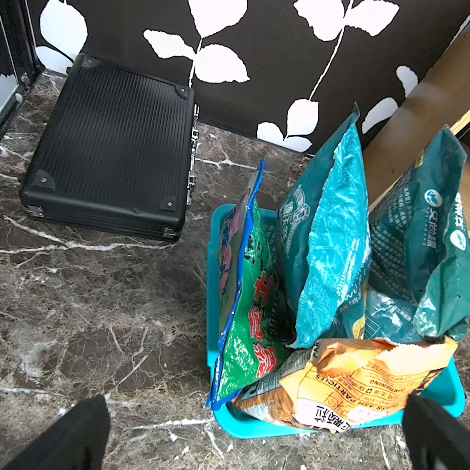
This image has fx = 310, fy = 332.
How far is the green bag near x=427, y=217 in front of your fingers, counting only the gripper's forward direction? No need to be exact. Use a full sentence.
Counting only the direction the gripper points, the green bag near x=427, y=217 is ahead of the jaw tips by 21 cm.
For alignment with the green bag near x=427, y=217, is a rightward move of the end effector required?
Yes.
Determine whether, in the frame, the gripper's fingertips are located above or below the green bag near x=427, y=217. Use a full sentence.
The gripper's fingertips appear below the green bag near x=427, y=217 in the frame.
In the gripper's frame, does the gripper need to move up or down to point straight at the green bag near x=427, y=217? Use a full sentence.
In the gripper's own frame, the vertical direction toward the green bag near x=427, y=217 is down.
